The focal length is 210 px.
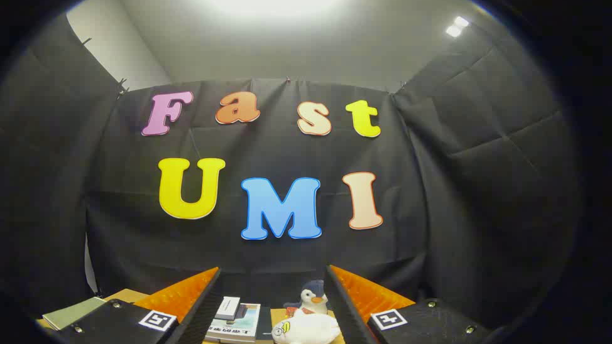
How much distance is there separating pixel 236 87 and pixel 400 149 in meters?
0.995

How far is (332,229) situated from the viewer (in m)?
0.864

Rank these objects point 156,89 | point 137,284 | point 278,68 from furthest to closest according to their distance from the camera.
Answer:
point 278,68, point 156,89, point 137,284

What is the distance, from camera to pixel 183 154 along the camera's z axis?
87.3 centimetres

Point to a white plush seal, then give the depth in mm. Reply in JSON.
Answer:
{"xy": [306, 332], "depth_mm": 377}

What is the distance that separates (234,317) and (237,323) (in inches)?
1.50

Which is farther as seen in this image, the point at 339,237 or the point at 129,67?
the point at 129,67

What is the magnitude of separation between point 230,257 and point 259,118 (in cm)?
77.8

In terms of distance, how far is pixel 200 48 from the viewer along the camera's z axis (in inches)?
71.53

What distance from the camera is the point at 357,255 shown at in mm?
817

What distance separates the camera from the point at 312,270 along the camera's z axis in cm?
79.7

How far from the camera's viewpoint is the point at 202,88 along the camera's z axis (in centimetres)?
103.3

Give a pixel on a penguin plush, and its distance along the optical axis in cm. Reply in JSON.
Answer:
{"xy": [314, 297], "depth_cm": 51.7}

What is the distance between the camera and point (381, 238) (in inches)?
33.38

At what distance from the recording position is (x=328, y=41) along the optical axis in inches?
74.15

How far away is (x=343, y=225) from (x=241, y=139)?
2.165ft

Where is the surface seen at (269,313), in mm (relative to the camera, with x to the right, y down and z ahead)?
(-106, 563, 548)

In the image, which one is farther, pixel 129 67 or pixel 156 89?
pixel 129 67

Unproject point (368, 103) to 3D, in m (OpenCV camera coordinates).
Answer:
(0.390, -0.478, 1.162)

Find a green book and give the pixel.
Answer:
(73,312)
